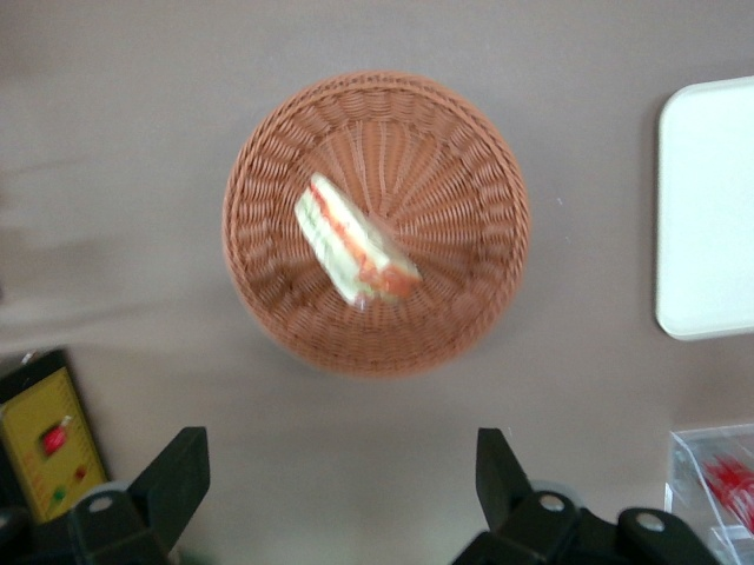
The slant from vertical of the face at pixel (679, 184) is 89 deg.
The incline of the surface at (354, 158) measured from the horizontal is 3 deg.
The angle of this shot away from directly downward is 13 deg.
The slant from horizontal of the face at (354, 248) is 46 deg.
